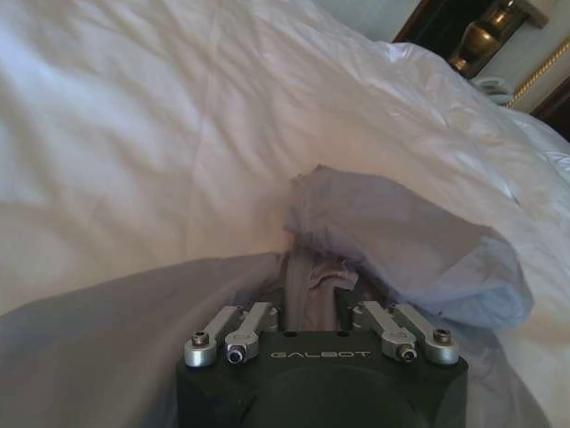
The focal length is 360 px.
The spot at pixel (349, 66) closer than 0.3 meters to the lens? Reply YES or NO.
NO.

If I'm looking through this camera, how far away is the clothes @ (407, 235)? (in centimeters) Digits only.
27.1

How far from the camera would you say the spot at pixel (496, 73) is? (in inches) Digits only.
85.5

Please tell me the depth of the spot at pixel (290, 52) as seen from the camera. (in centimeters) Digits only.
60.9

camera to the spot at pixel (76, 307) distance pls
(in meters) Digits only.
0.165

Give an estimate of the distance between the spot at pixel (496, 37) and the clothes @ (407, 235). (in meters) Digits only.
2.262

